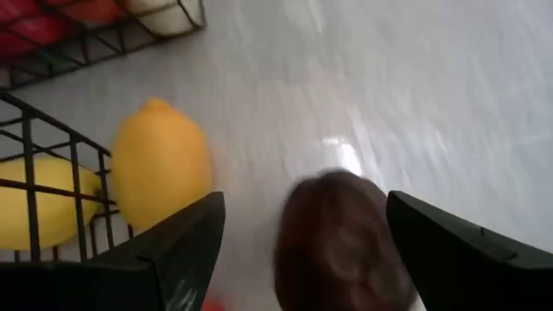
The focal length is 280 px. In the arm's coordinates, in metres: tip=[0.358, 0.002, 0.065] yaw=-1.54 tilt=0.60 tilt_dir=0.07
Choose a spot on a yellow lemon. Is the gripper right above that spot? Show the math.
Yellow lemon: pixel (160, 174)
Going straight down, the gripper lands at: (305, 208)
Error right in the picture ~ -0.071 m
Error up in the picture ~ 0.018 m
Picture right, in the arm's axes = (cos(yaw), sin(yaw)) = (cos(-1.54), sin(-1.54)) = (0.031, -1.000)
Picture up, in the arm's axes = (-sin(yaw), cos(yaw)) = (1.000, 0.031)
Move = error right * picture right + error up * picture up = -0.071 * (0.031, -1.000) + 0.018 * (1.000, 0.031) = (0.016, 0.072) m
New position = tip + move = (0.358, 0.002) + (0.016, 0.072) = (0.374, 0.074) m
Distance to move = sqrt(0.016**2 + 0.072**2) = 0.074 m
Lined up (within 0.02 m)? 0.074 >= 0.02, so no
